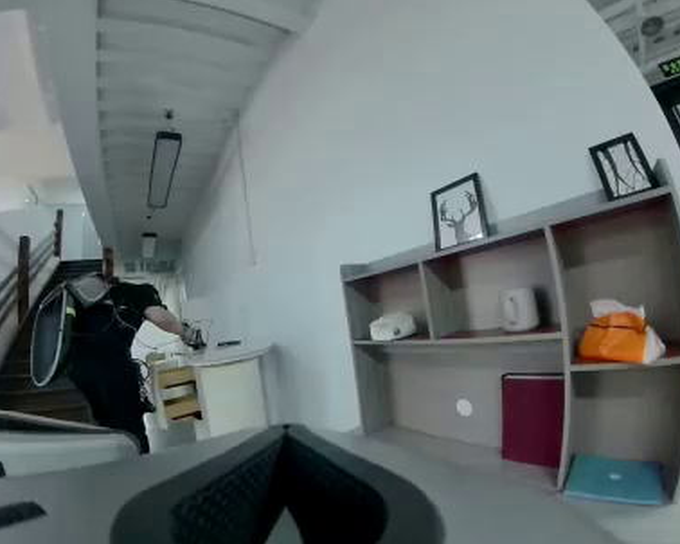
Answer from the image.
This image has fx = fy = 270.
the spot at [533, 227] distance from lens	50.4 centimeters
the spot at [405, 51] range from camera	84.7 centimeters
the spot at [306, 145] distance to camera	132.1 centimeters
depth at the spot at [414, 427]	85.7 centimeters
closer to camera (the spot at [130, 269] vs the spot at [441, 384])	the spot at [441, 384]
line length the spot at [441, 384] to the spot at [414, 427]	20.6 centimeters
